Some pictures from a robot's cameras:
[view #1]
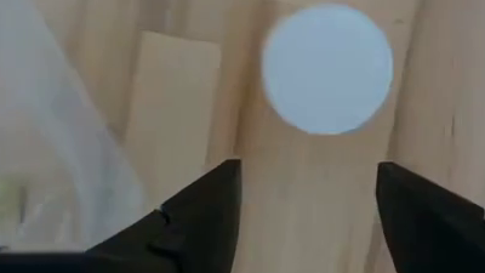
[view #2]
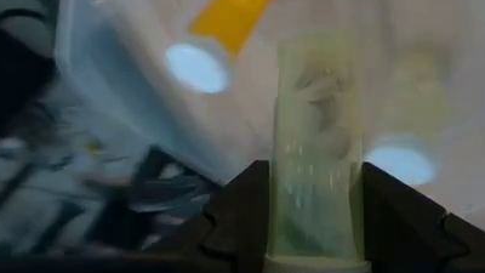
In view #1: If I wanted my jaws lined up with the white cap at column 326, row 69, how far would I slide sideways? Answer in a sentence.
Seen from the wrist camera, the white cap at column 326, row 69 is offset from the fingertips by 0.006 m to the right.

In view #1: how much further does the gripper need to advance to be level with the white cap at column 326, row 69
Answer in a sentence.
The approach-axis offset between the TCP and the white cap at column 326, row 69 is 0.037 m.

